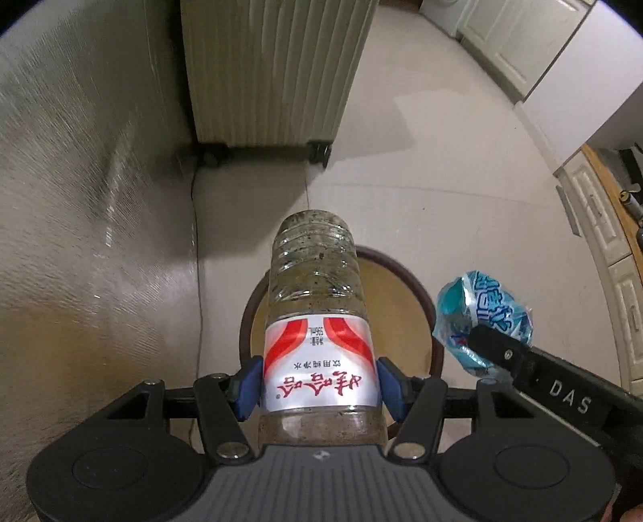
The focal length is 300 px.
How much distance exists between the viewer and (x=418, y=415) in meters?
0.08

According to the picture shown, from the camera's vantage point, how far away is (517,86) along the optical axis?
1.07 m

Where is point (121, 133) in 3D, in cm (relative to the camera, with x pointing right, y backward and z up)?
(-21.5, -23.7, 17.3)

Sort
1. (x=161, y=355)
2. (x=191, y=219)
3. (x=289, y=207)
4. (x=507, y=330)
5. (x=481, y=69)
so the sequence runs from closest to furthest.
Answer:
(x=507, y=330) < (x=161, y=355) < (x=191, y=219) < (x=289, y=207) < (x=481, y=69)

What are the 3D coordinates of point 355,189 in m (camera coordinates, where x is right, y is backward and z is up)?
(0.087, -0.738, 0.269)

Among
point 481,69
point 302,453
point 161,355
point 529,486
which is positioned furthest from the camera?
point 481,69

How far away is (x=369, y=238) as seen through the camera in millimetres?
697

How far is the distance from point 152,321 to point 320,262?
0.28 metres

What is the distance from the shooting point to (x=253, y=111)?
554 mm

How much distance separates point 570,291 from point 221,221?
112.1cm

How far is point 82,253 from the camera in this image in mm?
183

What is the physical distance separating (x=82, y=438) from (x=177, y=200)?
0.53m

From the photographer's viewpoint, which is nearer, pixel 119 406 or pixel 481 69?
pixel 119 406

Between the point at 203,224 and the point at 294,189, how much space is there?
0.772 feet

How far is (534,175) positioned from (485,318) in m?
1.22

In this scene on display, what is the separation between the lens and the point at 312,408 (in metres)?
0.11

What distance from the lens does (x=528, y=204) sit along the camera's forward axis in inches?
34.39

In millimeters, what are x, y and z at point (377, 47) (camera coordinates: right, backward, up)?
(281, -1094, 1217)

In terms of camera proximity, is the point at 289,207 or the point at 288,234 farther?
the point at 289,207

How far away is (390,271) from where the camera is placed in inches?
15.14

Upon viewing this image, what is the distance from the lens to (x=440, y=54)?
122.1 centimetres

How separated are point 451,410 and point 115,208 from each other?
318 mm

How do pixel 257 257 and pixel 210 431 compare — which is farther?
pixel 257 257
